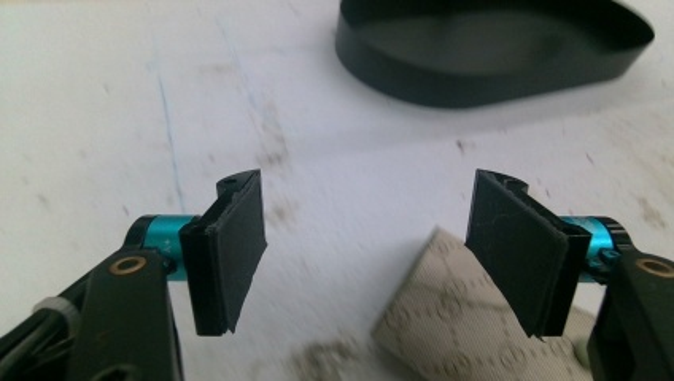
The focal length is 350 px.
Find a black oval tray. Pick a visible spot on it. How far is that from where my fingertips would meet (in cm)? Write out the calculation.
Where the fingertips would meet: pixel (366, 213), depth: about 11.4 cm
Black oval tray: pixel (450, 53), depth: about 30.1 cm
Ahead = object depth - fingertip depth = 30.1 - 11.4 = 18.7 cm
Right of the fingertips: about 9.0 cm
Down from the fingertips: about -12.8 cm
Straight-line distance = sqrt(ahead^2 + right^2 + down^2) = sqrt(18.7^2 + 9.0^2 + (-12.8)^2) = 24.4 cm
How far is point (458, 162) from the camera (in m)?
0.215
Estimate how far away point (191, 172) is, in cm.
18.8
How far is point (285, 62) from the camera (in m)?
0.265
